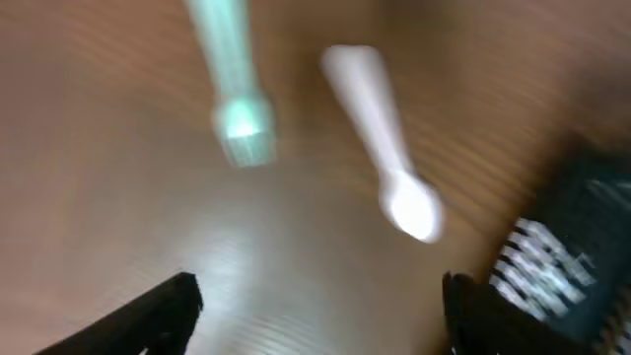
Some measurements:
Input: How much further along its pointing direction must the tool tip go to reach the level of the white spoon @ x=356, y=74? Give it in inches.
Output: about 6.8 inches
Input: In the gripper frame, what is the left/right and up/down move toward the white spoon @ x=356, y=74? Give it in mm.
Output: 28 millimetres to the right / 37 millimetres up
